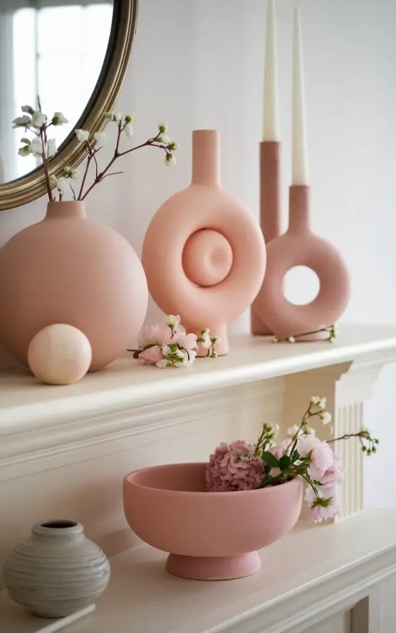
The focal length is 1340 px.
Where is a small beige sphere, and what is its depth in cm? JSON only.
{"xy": [59, 354], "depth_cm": 142.9}
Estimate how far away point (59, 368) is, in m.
1.434
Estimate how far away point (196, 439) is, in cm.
188.8
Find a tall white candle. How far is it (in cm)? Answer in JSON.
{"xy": [297, 109], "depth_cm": 190.3}
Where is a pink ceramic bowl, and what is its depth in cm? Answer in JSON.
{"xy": [207, 520], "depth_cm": 162.7}
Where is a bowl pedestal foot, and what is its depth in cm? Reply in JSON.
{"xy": [213, 566], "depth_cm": 168.1}
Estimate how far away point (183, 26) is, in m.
1.881
